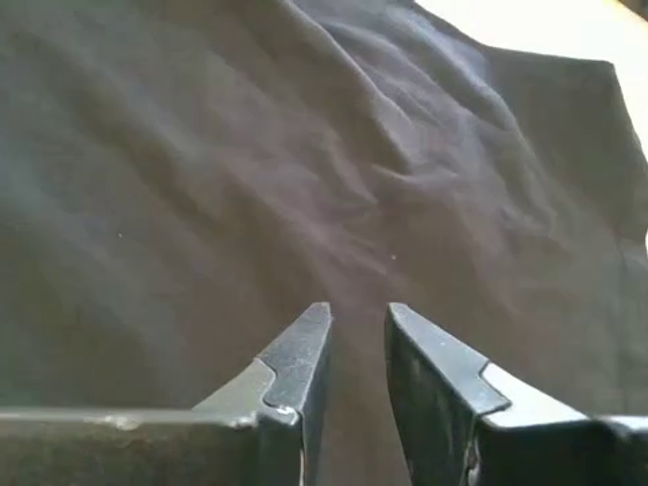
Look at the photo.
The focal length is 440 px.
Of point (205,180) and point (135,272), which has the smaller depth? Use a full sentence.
Between point (205,180) and point (135,272), the one that comes first in depth is point (135,272).

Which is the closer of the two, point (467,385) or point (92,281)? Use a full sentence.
In the depth comparison of point (467,385) and point (92,281), the closer one is point (467,385).

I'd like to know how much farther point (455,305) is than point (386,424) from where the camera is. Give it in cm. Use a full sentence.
Point (455,305) sits deeper in the scene than point (386,424), by 3.6cm.

